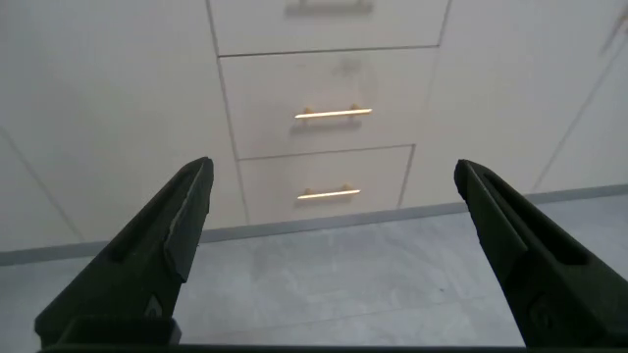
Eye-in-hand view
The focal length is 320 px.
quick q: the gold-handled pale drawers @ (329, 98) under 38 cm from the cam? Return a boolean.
False
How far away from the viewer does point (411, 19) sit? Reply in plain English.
It's about 56 cm away.
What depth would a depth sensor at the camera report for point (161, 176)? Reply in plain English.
It's about 71 cm away.
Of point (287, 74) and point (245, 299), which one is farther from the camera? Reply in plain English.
Probably point (245, 299).
